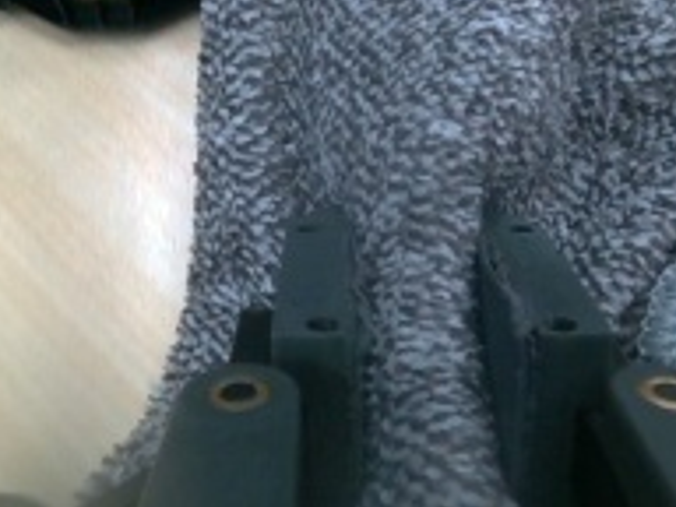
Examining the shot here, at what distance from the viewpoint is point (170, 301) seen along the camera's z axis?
0.129 metres

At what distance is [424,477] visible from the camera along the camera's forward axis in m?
0.073

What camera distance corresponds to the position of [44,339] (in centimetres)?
12.7

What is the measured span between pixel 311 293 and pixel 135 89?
0.086 meters

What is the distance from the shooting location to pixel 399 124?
9.4cm

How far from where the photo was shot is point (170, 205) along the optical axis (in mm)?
135

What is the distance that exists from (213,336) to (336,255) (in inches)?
0.86

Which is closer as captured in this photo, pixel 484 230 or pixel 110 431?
pixel 484 230

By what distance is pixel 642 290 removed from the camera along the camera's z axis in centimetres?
9.3

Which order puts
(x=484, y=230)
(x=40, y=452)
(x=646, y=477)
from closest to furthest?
(x=646, y=477) < (x=484, y=230) < (x=40, y=452)

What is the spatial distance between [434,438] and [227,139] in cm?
4.8

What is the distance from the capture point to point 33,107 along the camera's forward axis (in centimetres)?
14.4

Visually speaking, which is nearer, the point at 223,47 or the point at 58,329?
the point at 223,47

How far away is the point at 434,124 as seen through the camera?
3.62 inches

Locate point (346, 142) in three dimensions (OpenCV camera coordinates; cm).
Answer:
(0.1, -1.4, 9.7)

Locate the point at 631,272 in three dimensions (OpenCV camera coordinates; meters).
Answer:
(0.036, 0.002, 0.093)

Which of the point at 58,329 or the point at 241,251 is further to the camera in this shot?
the point at 58,329

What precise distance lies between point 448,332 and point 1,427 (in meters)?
0.079

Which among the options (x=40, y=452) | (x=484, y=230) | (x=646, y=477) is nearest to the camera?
(x=646, y=477)

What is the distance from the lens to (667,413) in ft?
0.206

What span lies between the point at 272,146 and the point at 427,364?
38 millimetres

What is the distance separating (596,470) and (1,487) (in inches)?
3.63

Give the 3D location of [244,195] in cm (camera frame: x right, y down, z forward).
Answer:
(-1.2, -0.8, 9.9)
